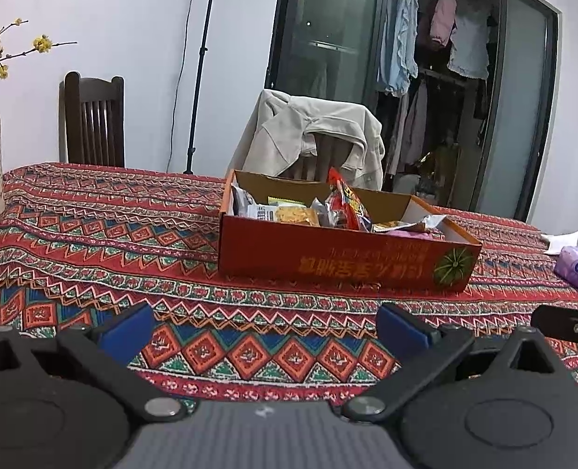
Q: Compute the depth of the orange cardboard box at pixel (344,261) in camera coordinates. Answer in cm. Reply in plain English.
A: Depth: 38.5 cm.
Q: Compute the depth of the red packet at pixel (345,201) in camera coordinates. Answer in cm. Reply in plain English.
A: Depth: 44.4 cm.
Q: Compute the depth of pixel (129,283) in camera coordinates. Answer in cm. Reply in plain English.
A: Depth: 32.4 cm.
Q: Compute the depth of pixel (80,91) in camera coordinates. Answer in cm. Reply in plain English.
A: Depth: 77.5 cm.
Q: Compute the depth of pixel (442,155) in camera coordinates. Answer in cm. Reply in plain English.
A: Depth: 387.7 cm.
